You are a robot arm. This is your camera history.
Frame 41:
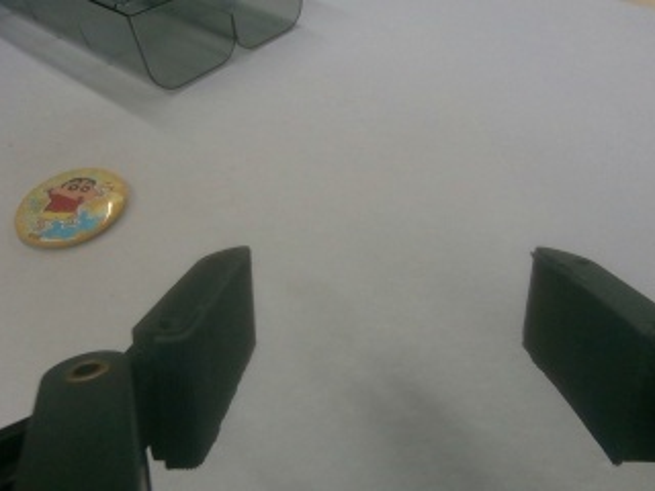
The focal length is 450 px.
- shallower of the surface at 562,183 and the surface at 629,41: surface at 562,183
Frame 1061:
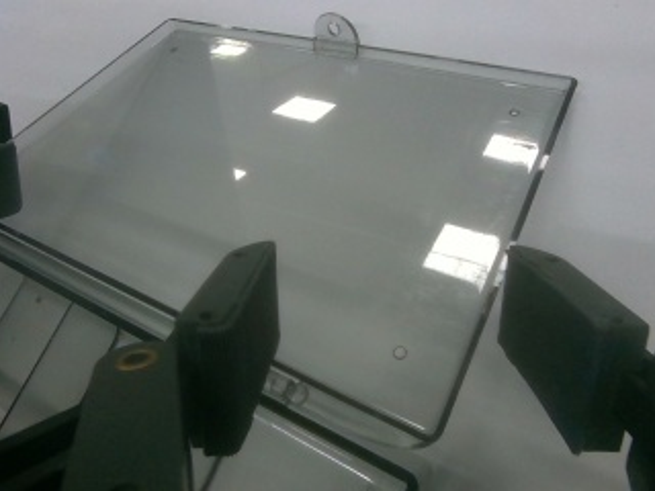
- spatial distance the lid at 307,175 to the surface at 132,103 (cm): 10.5
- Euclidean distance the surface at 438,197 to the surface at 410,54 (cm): 6.4
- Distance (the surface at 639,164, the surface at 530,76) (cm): 4.7
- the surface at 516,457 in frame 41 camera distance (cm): 12.7
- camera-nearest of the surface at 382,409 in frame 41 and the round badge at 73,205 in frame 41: surface at 382,409 in frame 41
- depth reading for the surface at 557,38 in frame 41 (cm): 28.9
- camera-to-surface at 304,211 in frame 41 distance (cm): 19.2
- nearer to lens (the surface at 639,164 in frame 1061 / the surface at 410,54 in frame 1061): surface at 639,164 in frame 1061
